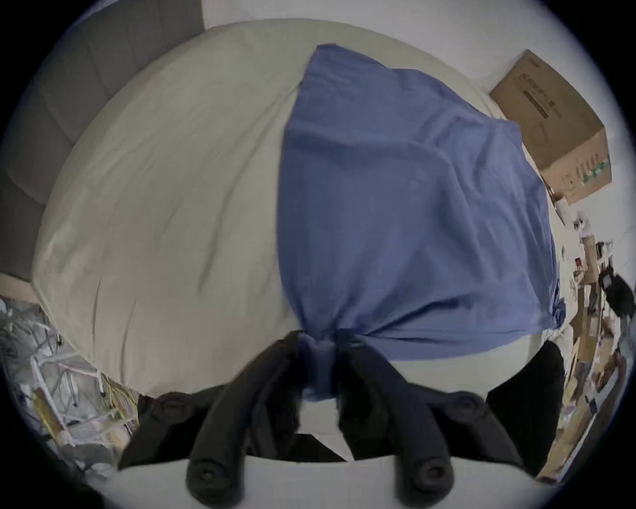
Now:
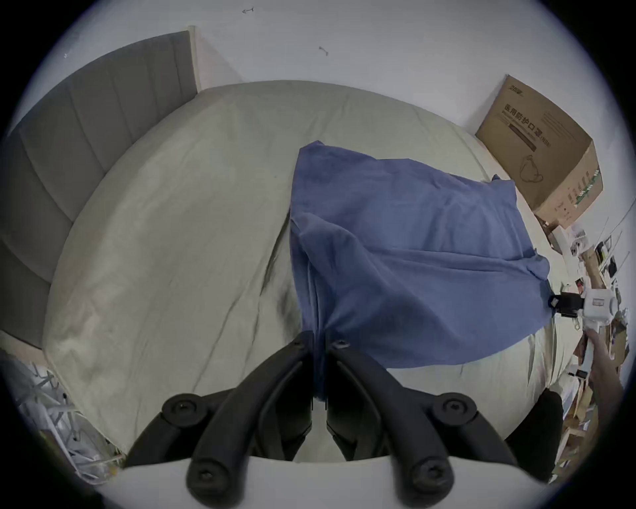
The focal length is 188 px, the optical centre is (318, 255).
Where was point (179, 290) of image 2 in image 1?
[180, 128]
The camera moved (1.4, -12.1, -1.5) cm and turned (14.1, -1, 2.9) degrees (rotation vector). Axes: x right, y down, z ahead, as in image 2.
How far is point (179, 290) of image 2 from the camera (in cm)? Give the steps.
In image 1: (180, 128)
Lens distortion: too large to triangulate
Depth by eye ≈ 16.6 cm
